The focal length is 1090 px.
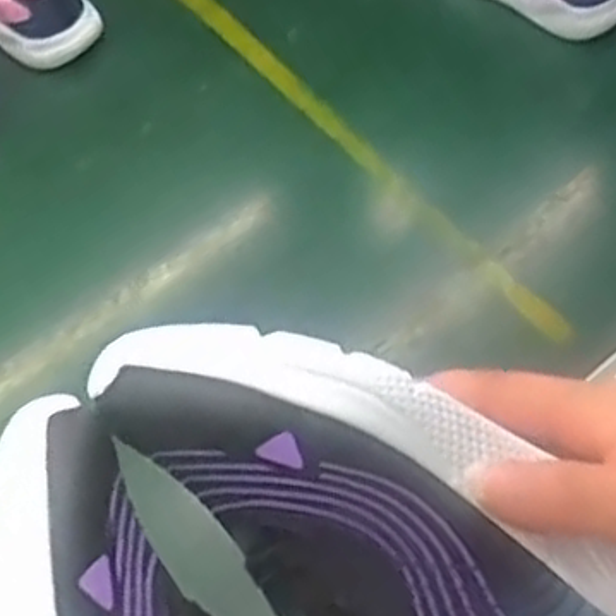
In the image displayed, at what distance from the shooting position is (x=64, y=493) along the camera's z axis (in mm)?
293

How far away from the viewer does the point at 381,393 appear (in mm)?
302

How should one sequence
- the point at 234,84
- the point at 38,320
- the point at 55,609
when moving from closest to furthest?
the point at 55,609 < the point at 38,320 < the point at 234,84

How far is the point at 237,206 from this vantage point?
30.51 inches

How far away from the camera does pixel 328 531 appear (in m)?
0.311

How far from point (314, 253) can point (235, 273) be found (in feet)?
0.184

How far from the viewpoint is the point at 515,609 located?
0.306 m

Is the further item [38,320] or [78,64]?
[78,64]

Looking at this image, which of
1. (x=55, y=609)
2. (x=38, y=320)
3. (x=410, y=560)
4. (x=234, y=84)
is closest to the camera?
(x=55, y=609)

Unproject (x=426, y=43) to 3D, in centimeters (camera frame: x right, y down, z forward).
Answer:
(10.2, -22.9, 92.1)

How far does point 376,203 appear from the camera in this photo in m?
0.771

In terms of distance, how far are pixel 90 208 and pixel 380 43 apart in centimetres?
30.5

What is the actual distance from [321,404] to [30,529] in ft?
0.263

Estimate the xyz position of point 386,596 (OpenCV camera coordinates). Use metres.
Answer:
(0.022, 0.079, 0.309)

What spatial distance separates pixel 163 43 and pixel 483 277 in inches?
12.80

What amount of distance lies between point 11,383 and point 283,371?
44.9cm

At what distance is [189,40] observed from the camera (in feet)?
2.830

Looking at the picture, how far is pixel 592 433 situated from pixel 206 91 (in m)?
0.574

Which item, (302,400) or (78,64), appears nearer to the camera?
(302,400)

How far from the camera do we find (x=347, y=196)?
0.777m

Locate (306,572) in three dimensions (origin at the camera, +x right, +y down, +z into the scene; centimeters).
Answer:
(0.0, 7.4, 31.7)

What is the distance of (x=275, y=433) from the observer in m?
0.304

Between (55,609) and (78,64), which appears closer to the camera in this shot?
(55,609)
